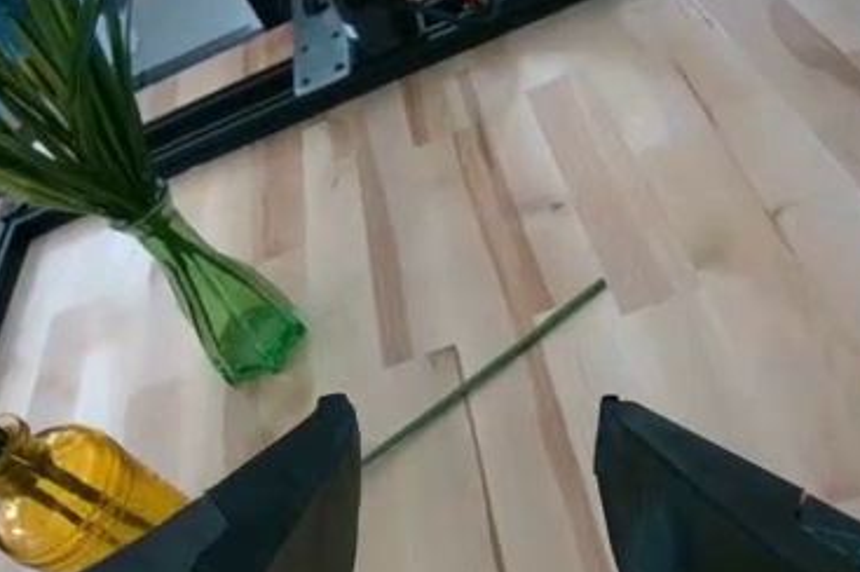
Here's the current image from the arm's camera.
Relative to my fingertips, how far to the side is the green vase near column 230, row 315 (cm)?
The off-center distance of the green vase near column 230, row 315 from the gripper centerline is 11.6 cm left.
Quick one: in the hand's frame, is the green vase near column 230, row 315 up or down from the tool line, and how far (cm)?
The up/down move of the end effector in its own frame that lines it up with the green vase near column 230, row 315 is 10.3 cm down.
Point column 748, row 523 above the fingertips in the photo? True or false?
False.
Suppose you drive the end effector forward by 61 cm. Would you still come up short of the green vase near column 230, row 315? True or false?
false
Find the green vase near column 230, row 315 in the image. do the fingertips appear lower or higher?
The fingertips are lower in the image.
